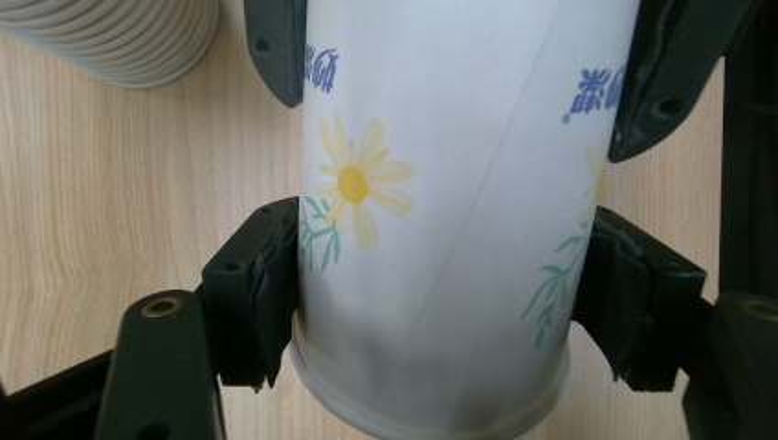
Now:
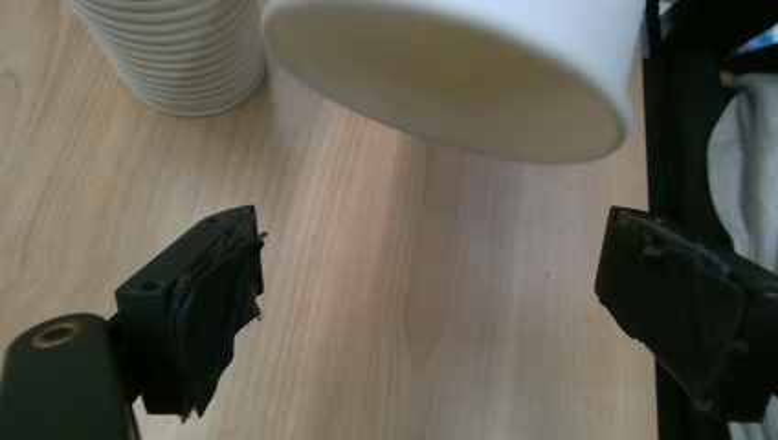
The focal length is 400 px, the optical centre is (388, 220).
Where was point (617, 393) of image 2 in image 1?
hidden
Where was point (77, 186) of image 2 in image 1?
[78, 189]
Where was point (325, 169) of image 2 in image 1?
hidden
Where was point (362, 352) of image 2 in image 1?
hidden
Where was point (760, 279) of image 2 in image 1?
on the gripper
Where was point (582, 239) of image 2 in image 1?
hidden
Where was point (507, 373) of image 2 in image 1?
hidden
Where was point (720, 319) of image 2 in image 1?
on the gripper
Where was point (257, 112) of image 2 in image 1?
[225, 60]
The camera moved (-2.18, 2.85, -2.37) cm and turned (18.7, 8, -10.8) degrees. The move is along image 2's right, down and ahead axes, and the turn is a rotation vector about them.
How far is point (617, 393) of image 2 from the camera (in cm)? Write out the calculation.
Match in image 1: hidden, so can't triangulate
Estimated depth ≈ 19.8 cm
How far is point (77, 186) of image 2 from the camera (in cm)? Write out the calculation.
Match in image 1: (78, 189)
Lens distortion: small
Corrected for the turn = (78, 189) rotated by (-18.7, -8, 10.8) degrees = (-24, 253)
Disparity in x = -24 - 77 = -101 px
Pixels from centre = -24 - 388 = -412 px
Depth = (focal length × move right - pixels from centre × move ahead) / disparity = (400 × (-2.18) - (-412) × (-2.37)) / (-101) = (-872 - 976.44) / (-101) = -1848.44 / (-101) = 18.3 cm
